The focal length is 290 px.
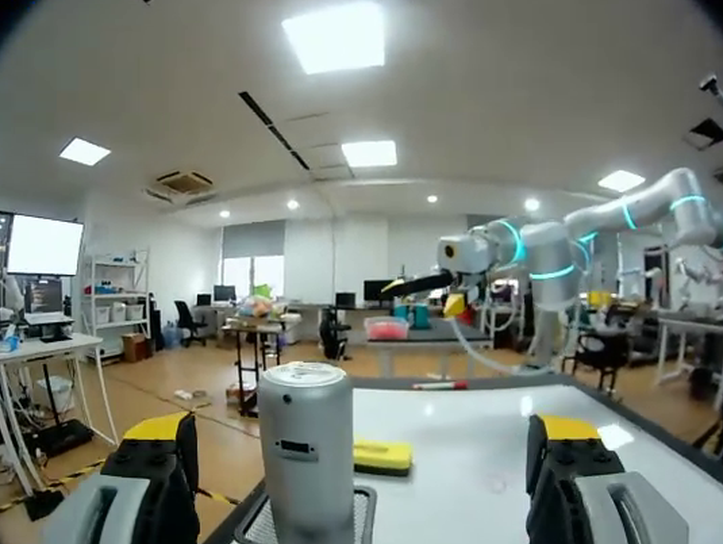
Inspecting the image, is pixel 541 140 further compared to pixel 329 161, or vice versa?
pixel 329 161

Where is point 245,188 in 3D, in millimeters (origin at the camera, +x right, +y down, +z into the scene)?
(-1809, -1326, 4098)

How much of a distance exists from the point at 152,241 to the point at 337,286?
3.449m

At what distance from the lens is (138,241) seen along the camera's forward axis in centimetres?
372.1

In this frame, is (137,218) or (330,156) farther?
(137,218)

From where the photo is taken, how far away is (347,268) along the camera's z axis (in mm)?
4921

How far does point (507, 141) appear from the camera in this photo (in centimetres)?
265.6

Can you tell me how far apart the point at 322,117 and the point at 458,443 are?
2755 mm

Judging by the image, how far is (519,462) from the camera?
0.958ft

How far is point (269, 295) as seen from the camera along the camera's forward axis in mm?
2255

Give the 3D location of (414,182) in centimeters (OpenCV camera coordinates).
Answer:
(74.8, -130.0, 393.1)

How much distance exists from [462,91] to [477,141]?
92.6 cm

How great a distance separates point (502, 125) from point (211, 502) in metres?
3.668

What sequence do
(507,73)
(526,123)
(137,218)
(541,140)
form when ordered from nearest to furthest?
1. (507,73)
2. (526,123)
3. (541,140)
4. (137,218)

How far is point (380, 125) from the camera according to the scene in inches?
102.49

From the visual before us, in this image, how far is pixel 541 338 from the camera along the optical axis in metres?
1.970

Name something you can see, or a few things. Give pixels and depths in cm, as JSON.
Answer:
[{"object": "eraser", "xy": [385, 458], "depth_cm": 30.8}, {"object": "probe", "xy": [307, 449], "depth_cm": 11.1}]

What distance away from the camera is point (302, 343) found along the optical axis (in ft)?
16.316
